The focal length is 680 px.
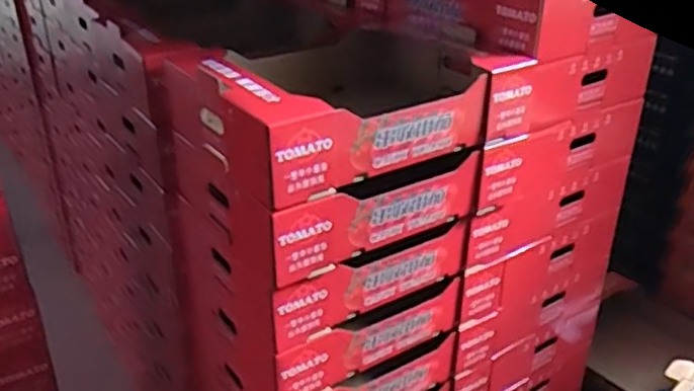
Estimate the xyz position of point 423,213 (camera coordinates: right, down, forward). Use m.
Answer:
(0.100, 0.023, 0.890)

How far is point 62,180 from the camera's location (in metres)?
2.168

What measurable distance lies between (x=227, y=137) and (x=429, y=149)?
248 millimetres

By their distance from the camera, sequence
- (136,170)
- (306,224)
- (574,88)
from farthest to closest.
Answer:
1. (136,170)
2. (574,88)
3. (306,224)

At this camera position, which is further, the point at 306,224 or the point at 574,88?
the point at 574,88

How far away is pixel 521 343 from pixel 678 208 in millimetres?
661

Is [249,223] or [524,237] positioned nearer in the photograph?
[249,223]

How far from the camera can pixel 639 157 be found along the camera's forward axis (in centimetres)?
160.4

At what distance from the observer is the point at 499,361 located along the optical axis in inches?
45.56

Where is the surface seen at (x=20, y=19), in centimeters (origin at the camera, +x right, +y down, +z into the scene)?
(-92.7, -49.8, 193.6)

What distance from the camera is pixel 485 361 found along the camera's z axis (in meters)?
1.128

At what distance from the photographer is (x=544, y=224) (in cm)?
107.4

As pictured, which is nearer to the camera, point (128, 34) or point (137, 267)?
point (128, 34)

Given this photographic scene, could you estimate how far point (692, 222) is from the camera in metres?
1.579

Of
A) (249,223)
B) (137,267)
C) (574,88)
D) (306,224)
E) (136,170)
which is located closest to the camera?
(306,224)

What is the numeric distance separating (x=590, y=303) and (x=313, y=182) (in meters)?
0.745

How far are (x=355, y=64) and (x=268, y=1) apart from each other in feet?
1.152

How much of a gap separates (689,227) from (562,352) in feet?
1.771

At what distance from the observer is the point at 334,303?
86.6cm

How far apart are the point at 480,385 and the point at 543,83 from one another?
52.5 cm

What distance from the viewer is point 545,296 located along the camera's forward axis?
1172mm

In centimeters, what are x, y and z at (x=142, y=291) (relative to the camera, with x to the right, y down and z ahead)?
(-40.3, 18.8, 134.2)

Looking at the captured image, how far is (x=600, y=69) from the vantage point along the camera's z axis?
3.281ft
